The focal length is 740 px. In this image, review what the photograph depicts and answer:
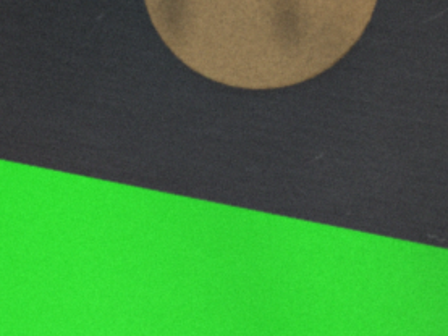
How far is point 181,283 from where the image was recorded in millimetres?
278

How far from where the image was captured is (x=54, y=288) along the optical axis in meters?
0.28

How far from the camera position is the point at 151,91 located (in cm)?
29.3

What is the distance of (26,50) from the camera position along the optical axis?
301mm

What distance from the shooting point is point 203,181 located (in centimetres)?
28.4

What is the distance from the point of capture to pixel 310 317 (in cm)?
27.1

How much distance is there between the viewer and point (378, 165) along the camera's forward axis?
0.28m
